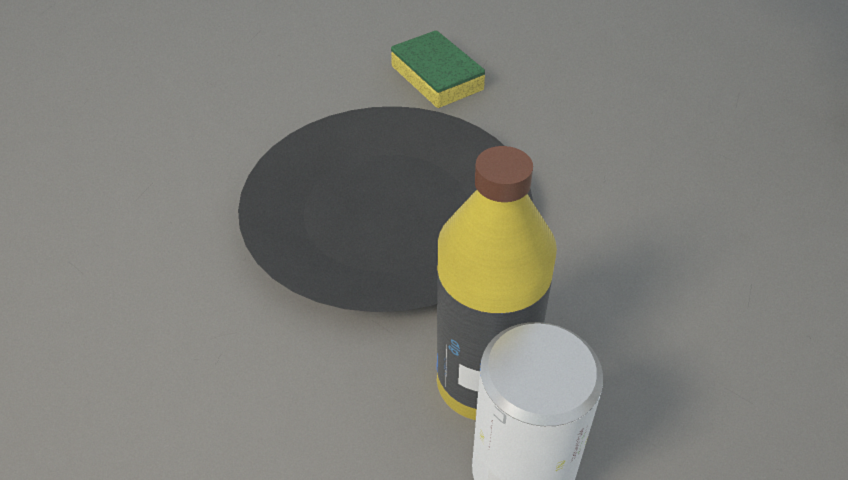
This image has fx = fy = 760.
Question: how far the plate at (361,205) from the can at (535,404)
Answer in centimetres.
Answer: ~31.4 cm.

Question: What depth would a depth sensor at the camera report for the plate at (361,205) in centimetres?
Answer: ~66.5 cm.

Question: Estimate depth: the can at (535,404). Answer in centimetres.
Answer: ~39.5 cm.

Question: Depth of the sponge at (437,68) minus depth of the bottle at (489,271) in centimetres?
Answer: ~34.9 cm.

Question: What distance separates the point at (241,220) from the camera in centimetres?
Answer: ~63.2 cm.

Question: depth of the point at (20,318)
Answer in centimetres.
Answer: ~58.9 cm.

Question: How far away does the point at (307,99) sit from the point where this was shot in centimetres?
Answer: ~77.6 cm.

